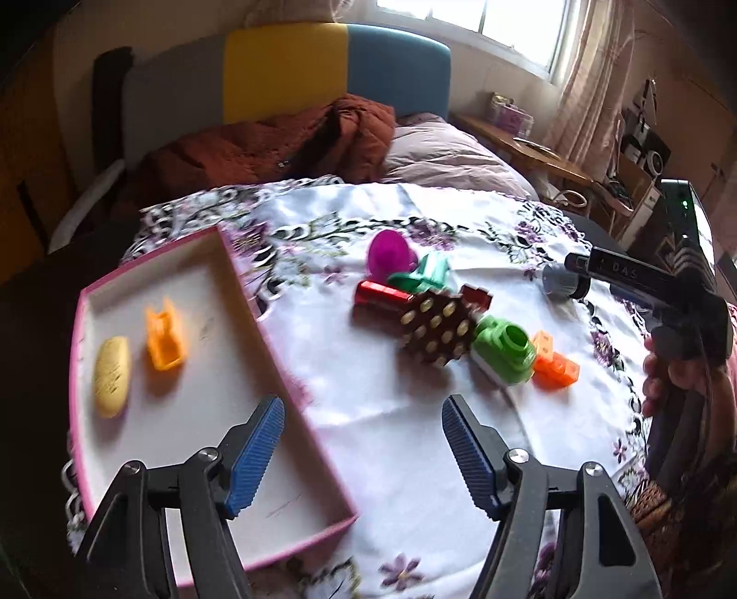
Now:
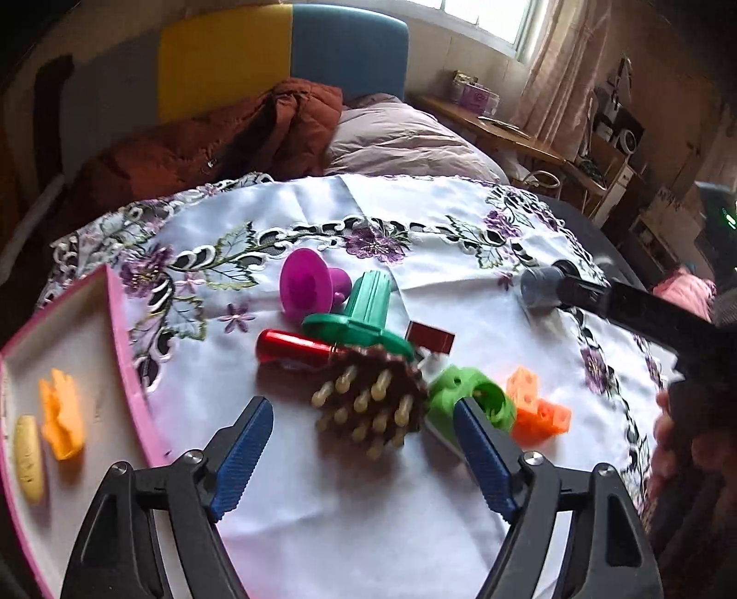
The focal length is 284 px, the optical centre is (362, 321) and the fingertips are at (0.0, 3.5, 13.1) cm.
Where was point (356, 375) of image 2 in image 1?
[432, 303]
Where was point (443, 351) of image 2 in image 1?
[484, 307]
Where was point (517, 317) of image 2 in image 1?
[538, 299]
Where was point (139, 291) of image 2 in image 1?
[241, 252]
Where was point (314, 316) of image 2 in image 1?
[397, 274]
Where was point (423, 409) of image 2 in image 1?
[472, 336]
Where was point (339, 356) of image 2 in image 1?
[418, 294]
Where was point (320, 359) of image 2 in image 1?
[402, 300]
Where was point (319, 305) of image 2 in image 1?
[401, 267]
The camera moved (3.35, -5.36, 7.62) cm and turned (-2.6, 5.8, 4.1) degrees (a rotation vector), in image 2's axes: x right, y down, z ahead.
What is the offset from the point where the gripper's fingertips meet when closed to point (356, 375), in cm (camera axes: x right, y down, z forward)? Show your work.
Same point in image 1: (432, 303)
Lens distortion: small
With the camera's turn undone = (432, 303) rotated by (2.6, -5.8, -4.1) degrees = (401, 287)
Disparity in y = 287 - 375 = -88 px
Pixels from centre = 287 - 321 = -34 px
Depth = (focal length * move down - pixels from centre * move ahead) / disparity = (284 * (-5.36) - (-34) * 7.62) / (-88) = (-1522.24 - (-259.08)) / (-88) = -1263.16 / (-88) = 14.4 cm
Right of the camera = (x - centre x) * depth / focal length = (356 - 362) * 14.4 / 284 = -0.3 cm
Down from the camera = (y - centre y) * depth / focal length = (375 - 321) * 14.4 / 284 = 2.7 cm
Offset = (right, down, depth) - fingertips = (-0.3, 2.7, 14.4) - (0.0, 3.5, 13.1) = (-0.3, -0.8, 1.3) cm
Between the fingers? maybe
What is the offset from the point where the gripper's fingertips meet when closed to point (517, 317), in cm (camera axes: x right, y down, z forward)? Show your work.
Same point in image 1: (538, 299)
Lens distortion: too large to triangulate
Estimated depth: about 25.9 cm
Right of the camera: about 15.8 cm
Down from the camera: about -0.5 cm
Offset = (right, down, depth) - fingertips = (15.8, -0.5, 25.9) - (0.0, 3.5, 13.1) = (15.8, -4.0, 12.8) cm
Between the fingers? no
